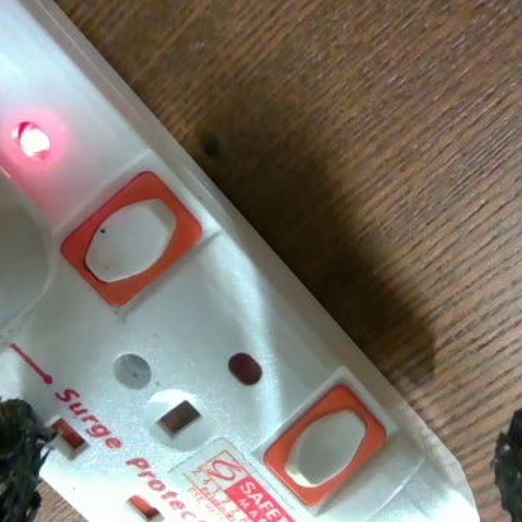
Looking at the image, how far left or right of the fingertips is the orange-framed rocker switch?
left by 2.5 centimeters
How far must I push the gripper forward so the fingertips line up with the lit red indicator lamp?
about 1.2 centimeters
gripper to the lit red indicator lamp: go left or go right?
left
